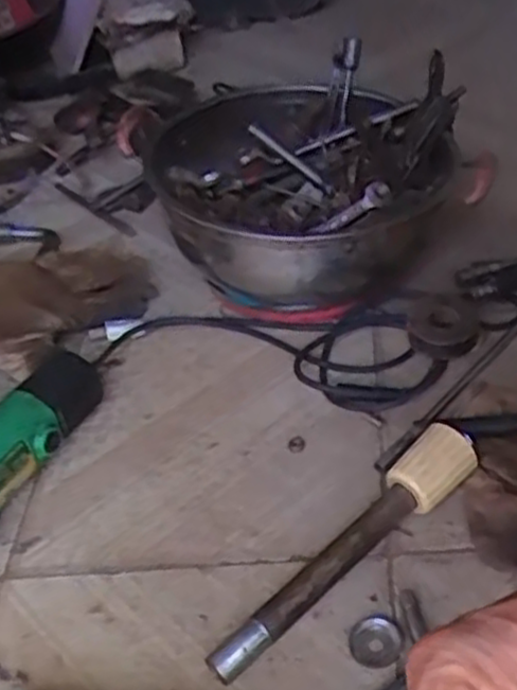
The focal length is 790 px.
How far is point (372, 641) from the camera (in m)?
0.541
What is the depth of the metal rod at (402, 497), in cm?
58.5
